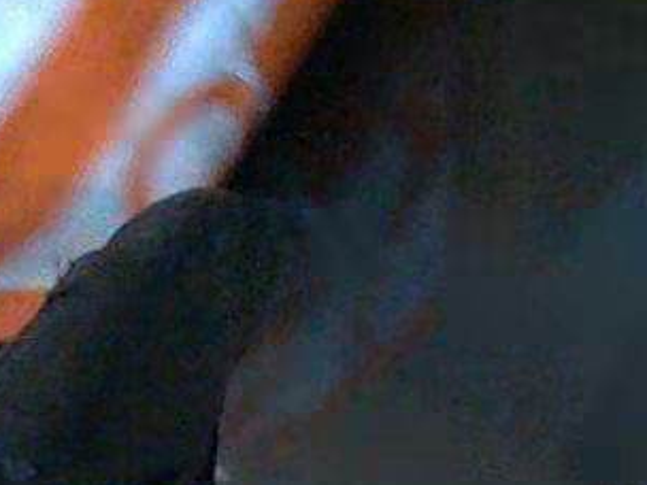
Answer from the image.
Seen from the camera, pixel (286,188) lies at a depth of 32.3 centimeters.
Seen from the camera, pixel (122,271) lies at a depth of 8.0 centimeters.
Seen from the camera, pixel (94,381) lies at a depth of 7.0 centimeters.
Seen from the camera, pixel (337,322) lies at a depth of 29.9 centimeters.
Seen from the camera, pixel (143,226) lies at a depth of 8.9 centimeters.
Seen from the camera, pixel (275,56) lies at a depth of 30.7 centimeters.
